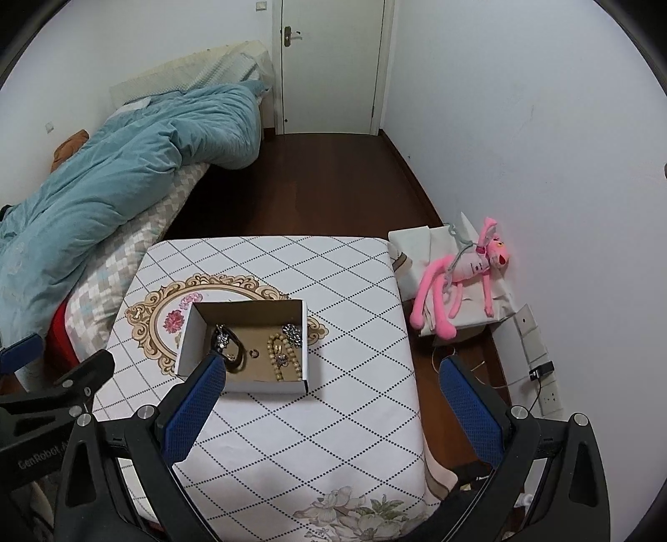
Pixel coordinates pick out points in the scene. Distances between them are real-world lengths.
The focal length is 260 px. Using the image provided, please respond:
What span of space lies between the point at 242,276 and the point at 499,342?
85.0 cm

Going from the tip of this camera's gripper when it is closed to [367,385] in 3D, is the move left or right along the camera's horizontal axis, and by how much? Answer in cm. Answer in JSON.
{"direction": "right", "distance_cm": 5.1}

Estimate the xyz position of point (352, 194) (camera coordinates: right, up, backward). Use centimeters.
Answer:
(12.1, 51.7, -144.3)

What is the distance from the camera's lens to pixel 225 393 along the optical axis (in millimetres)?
338

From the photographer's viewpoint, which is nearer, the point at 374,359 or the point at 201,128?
the point at 374,359

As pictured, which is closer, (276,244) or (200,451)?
(200,451)

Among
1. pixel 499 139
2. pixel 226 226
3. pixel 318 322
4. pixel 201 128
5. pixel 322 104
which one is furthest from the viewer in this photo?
pixel 322 104

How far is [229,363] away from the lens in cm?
34.4

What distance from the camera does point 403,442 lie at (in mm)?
304

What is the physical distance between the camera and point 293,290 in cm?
45.9

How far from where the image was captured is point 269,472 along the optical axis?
0.273m

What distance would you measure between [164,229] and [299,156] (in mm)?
1398

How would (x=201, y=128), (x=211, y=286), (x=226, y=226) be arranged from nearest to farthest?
(x=211, y=286)
(x=201, y=128)
(x=226, y=226)

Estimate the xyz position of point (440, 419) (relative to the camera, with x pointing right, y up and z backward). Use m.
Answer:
(0.355, -0.447, -0.707)

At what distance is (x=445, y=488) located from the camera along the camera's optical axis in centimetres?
27.4

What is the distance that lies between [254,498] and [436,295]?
700 millimetres

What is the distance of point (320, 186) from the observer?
1.479 m

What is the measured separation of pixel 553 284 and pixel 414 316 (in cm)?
43.0

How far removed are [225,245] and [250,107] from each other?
1192 mm

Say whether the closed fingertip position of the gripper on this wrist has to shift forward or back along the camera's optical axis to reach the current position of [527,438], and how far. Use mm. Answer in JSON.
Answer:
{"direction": "back", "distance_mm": 80}

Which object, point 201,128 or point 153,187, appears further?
point 201,128

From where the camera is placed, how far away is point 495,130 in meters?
0.639

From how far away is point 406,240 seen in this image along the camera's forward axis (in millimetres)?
902

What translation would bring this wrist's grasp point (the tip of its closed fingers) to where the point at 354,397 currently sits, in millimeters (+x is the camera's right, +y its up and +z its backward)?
(32, -130, -218)

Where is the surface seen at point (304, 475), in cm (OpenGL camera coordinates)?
(-3.7, -25.8, -27.4)

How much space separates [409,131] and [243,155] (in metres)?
1.092

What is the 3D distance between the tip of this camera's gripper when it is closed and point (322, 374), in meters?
0.260
